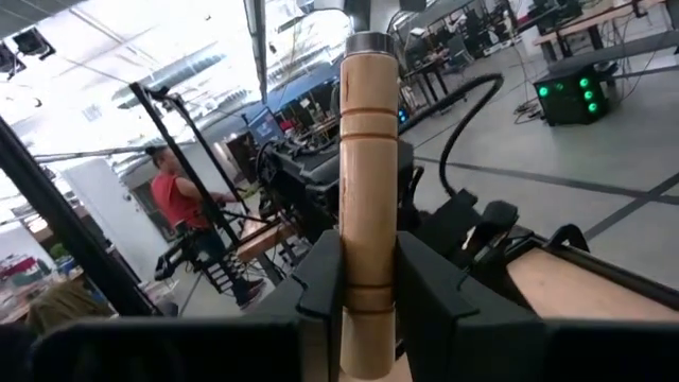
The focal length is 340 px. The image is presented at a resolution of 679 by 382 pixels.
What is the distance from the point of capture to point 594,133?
2944 mm

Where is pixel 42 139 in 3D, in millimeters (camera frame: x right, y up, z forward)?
(-3824, 638, 4426)

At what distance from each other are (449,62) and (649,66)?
109.71 inches

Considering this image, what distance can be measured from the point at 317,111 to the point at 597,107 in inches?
137.58

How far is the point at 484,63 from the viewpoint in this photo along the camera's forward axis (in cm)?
526.4

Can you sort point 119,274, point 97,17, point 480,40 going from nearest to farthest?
point 119,274, point 97,17, point 480,40

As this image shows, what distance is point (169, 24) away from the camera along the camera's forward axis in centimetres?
408.5

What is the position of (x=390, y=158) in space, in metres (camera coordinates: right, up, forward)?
(0.015, 0.008, 0.097)

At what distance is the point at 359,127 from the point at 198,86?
5.422m

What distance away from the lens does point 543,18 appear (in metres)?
3.541

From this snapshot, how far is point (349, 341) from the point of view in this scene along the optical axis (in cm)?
9.8

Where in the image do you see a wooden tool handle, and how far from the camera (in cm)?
(367,191), 9.4 cm

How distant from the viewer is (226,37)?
15.726 ft

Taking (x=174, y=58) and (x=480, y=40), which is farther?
(x=480, y=40)

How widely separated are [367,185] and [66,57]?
15.581 ft

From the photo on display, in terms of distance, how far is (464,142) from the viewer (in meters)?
4.583

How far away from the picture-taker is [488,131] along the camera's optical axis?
4.511m

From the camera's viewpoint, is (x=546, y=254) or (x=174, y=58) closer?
(x=546, y=254)
